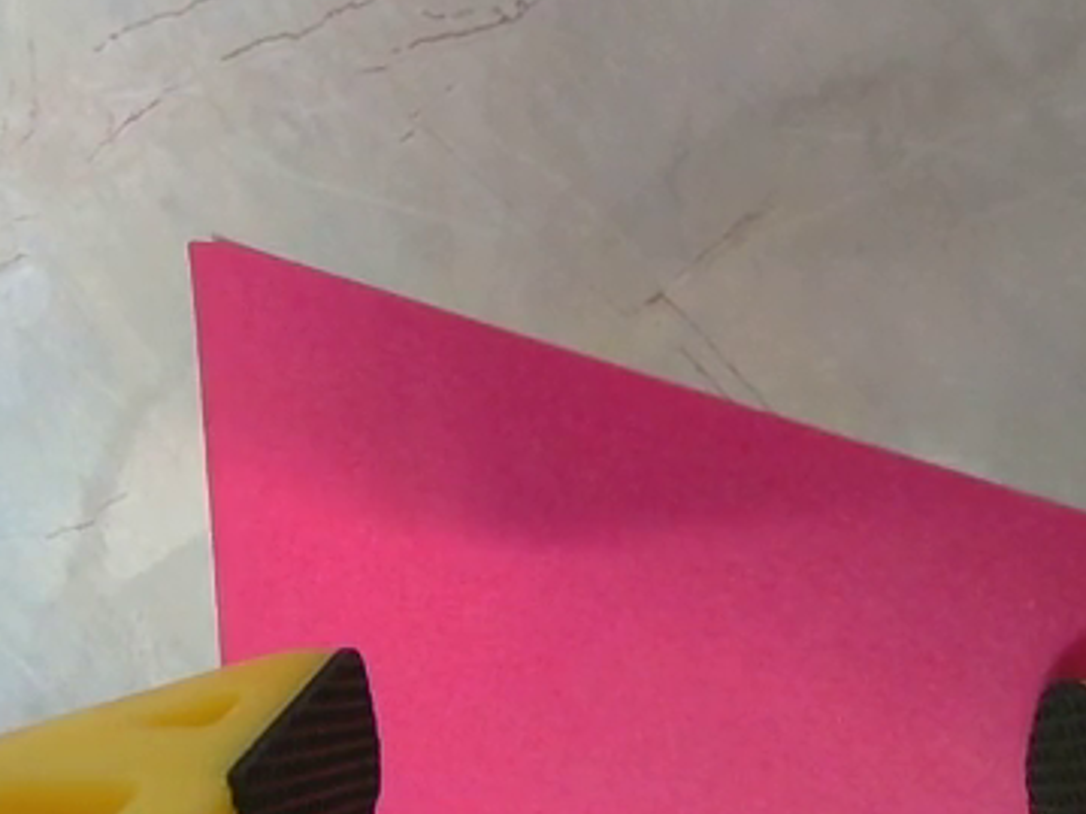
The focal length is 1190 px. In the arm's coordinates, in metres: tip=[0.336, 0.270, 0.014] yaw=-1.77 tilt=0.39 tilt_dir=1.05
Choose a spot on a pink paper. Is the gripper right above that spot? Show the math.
Pink paper: pixel (712, 658)
Spot straight below the gripper: (755, 668)
Offset right in the picture ≈ -0.004 m
Offset up in the picture ≈ -0.001 m
Picture right, in the arm's axes = (cos(yaw), sin(yaw)) = (cos(-1.77), sin(-1.77)) = (-0.198, -0.980)
Picture up, in the arm's axes = (-sin(yaw), cos(yaw)) = (0.980, -0.198)
Move = offset right × picture right + offset up × picture up = -0.004 × (-0.198, -0.980) + (-0.001) × (0.980, -0.198) = (0.000, 0.004) m
Target = tip + move = (0.336, 0.270) + (0.000, 0.004) = (0.336, 0.274) m
Length of the move = √(0.000² + 0.004²) = 0.004 m
Lined up (within 0.02 m)? 0.004 < 0.02, so yes
